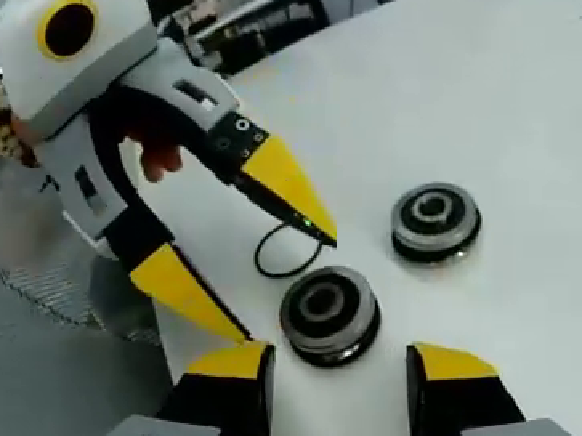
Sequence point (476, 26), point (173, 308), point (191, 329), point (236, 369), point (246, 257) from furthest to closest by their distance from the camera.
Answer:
point (476, 26) > point (246, 257) > point (191, 329) > point (173, 308) > point (236, 369)

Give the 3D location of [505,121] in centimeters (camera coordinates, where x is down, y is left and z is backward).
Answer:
(-6.7, -15.2, -19.8)

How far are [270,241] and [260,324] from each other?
0.059m

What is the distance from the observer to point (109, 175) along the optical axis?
4.89 inches

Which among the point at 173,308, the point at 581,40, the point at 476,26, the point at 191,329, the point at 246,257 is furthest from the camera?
the point at 476,26

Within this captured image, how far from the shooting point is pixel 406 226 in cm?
15.0

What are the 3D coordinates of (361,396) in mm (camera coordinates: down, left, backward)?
(72, -25, -119)

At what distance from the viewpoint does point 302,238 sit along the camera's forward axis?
20.1cm

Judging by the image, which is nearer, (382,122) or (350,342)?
(350,342)

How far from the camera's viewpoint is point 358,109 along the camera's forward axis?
293 mm

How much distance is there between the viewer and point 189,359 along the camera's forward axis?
166 millimetres

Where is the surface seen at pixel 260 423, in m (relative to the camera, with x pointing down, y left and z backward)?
(0.055, 0.010, -0.078)

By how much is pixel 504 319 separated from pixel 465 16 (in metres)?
0.495

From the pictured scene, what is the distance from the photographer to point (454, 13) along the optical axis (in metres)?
0.433

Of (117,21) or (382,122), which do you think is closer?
(117,21)

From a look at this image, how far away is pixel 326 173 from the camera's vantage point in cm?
23.9

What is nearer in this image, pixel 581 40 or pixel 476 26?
pixel 581 40

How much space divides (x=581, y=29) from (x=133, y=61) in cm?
47.3

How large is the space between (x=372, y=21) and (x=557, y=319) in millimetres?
620

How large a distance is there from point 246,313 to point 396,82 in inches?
10.31

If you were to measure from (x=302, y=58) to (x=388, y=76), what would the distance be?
8.86 inches

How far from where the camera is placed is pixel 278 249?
7.96 inches

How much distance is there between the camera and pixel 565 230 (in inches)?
4.87
